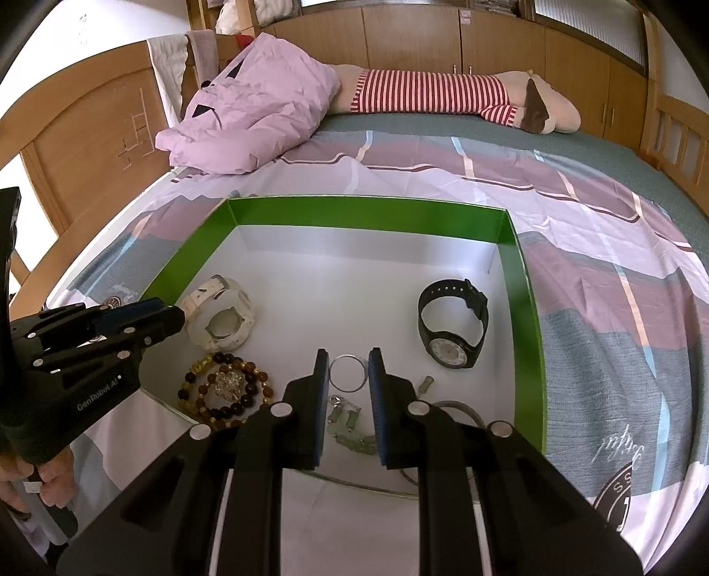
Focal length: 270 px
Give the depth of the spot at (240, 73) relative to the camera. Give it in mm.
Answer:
The camera is 522 mm from the spot at (240, 73).
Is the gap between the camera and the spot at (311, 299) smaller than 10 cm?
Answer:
No
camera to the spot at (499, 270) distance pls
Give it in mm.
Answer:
I'd say 200 mm.
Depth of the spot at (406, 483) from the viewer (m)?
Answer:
That's 0.132 m.
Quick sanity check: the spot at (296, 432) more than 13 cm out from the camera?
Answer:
No
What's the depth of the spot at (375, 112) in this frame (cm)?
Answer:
Depth: 76.5 cm.
